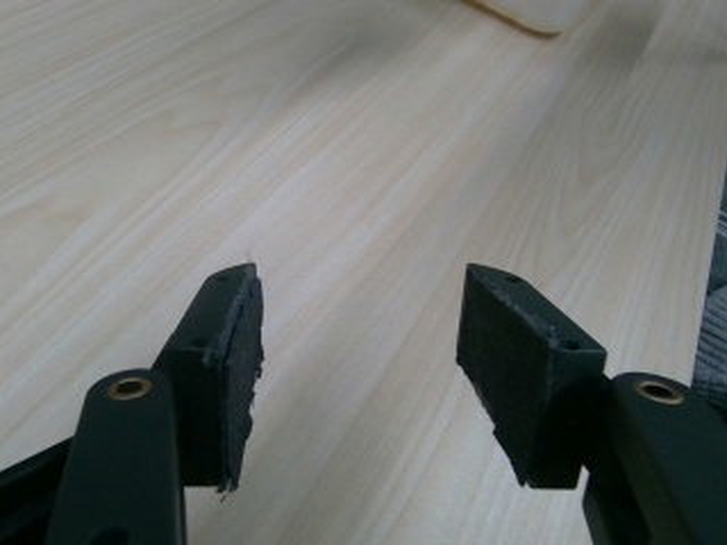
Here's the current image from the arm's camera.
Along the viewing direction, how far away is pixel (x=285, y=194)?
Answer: It's roughly 0.220m from the lens.
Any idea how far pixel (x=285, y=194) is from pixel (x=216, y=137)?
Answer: Estimated: 0.047m.
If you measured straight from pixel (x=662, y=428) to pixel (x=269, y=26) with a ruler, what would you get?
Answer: Just about 0.298m.
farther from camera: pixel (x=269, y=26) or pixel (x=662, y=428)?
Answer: It would be pixel (x=269, y=26).
